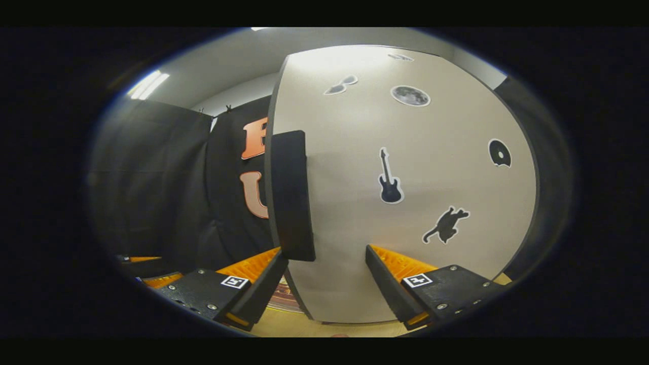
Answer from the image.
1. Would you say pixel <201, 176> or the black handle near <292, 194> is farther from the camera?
Pixel <201, 176> is the more distant one.
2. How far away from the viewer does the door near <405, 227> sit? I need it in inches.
Roughly 5.3 inches from the viewpoint.
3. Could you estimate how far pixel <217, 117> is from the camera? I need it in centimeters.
Around 73.5 centimeters.
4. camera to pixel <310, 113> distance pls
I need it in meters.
Looks like 0.157 meters.
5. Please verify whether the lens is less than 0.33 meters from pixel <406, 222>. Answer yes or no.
Yes.
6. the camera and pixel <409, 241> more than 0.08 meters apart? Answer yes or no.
Yes.
